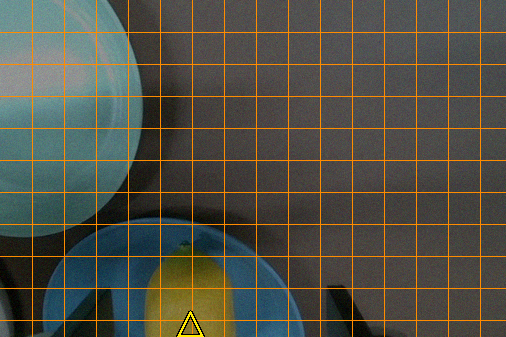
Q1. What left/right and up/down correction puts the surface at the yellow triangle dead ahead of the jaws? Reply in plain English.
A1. Jog 2.1 cm left and 4.3 cm down.

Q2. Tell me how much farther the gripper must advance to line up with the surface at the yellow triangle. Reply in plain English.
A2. The surface at the yellow triangle is 4.5 cm ahead.

